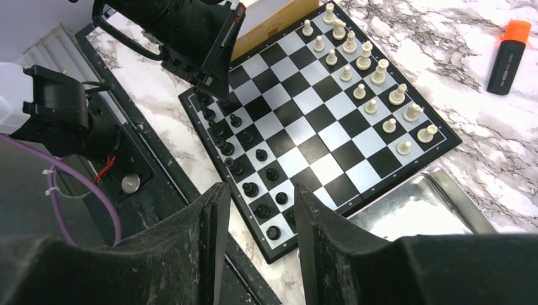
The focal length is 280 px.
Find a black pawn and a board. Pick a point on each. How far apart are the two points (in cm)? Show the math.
Black pawn: at (232, 164), depth ≈ 36.6 cm
Board: at (327, 145), depth ≈ 36.1 cm
Gap in the image plane ≈ 12.8 cm
Depth gap = 36.6 − 36.1 = 0.5 cm
Total distance = √(gap in the image plane² + depth gap²) = √(12.8² + 0.5²) = 12.8 cm
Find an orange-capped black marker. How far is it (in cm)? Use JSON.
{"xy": [512, 46], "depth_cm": 35.6}
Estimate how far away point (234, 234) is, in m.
0.368
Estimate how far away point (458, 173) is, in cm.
34.0
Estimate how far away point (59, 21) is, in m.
0.528
